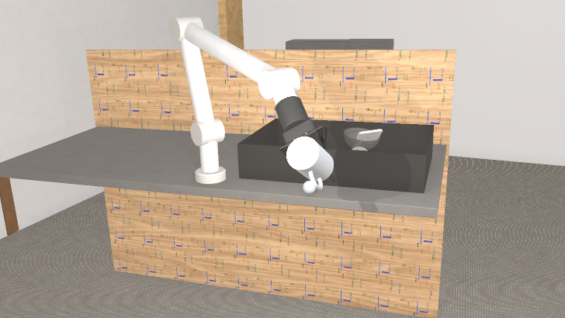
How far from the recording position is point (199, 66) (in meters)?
1.753

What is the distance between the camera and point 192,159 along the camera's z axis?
2074mm

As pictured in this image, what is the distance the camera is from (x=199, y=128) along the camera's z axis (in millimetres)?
1740

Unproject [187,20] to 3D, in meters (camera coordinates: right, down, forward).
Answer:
(-0.300, -0.437, 1.736)

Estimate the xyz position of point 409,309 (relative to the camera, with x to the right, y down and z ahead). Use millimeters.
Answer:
(560, 663, 2428)

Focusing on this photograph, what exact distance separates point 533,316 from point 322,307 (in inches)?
35.98

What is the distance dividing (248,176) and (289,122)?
47.8cm

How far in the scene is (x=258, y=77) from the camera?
148.2 centimetres

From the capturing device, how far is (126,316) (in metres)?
2.468

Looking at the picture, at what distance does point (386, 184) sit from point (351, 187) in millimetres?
106

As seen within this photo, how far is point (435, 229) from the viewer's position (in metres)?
2.291

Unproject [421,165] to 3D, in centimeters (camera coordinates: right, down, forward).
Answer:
(41.1, 2.0, 164.1)

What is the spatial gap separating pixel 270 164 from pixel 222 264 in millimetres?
1042

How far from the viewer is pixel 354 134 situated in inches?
78.91

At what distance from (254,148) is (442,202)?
35.31 inches

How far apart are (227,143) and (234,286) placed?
79.8 centimetres

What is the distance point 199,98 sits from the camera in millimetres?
1751

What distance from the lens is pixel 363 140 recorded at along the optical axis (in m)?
1.923
